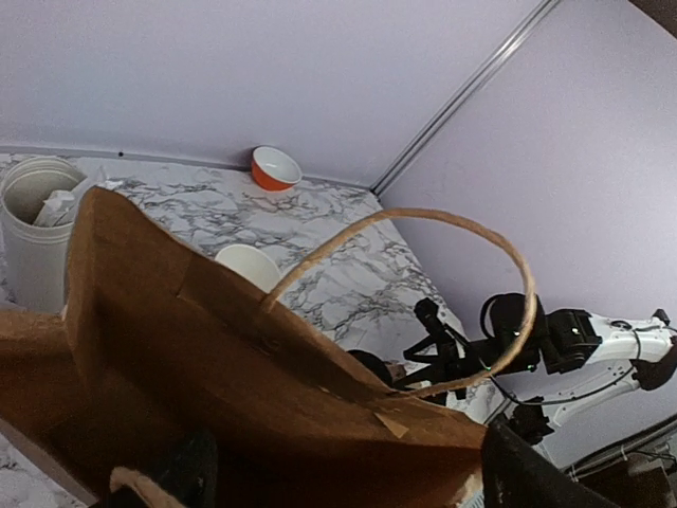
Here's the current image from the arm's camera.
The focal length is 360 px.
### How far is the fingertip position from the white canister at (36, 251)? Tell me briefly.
The separation between the fingertips and the white canister at (36, 251) measures 0.34 m.

